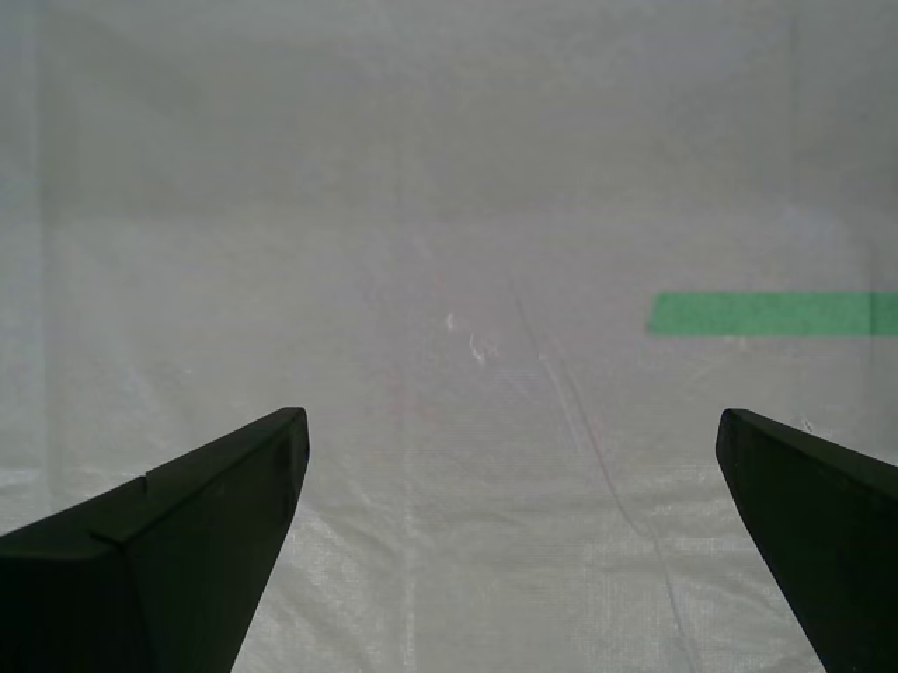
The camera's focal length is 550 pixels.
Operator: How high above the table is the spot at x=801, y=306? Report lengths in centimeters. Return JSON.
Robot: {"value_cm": 0.0}
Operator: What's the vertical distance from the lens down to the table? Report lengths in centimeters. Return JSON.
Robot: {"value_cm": 24.9}
